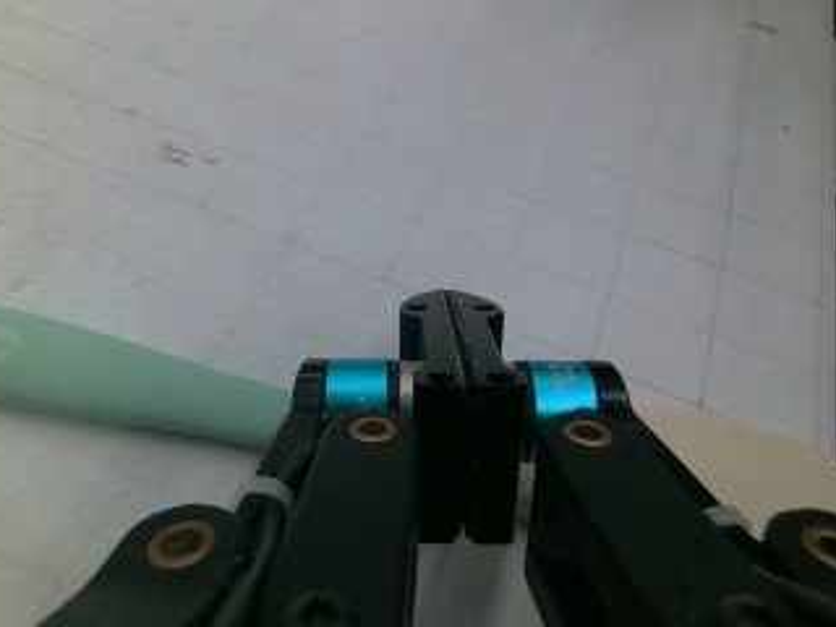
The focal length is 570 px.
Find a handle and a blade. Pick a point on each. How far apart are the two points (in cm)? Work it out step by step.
Handle: pixel (61, 364), depth: about 10.6 cm
Blade: pixel (753, 458), depth: about 11.2 cm
Difference in the image plane: about 13.6 cm
Depth difference = 11.2 - 10.6 = 0.6 cm
Total distance = sqrt(difference in the image plane^2 + depth difference^2) = sqrt(13.6^2 + 0.6^2) = 13.6 cm
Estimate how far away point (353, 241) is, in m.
0.13
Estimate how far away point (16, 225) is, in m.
0.13
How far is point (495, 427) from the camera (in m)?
0.07
